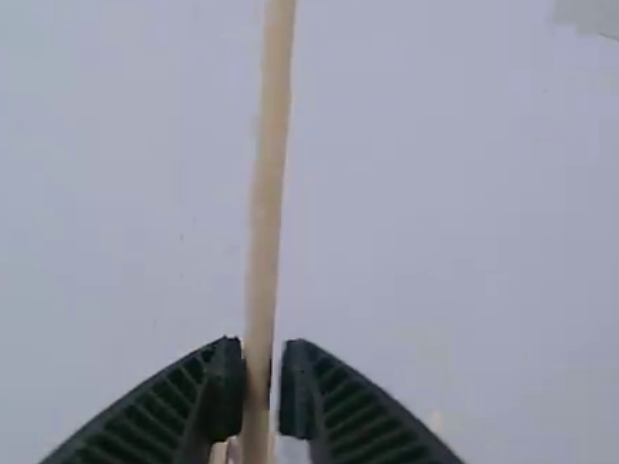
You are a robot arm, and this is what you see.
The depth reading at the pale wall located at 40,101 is 11.5 inches.
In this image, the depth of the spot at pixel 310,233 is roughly 11.3 inches.
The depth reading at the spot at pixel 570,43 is 10.0 inches.
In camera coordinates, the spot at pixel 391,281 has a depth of 11.4 inches.
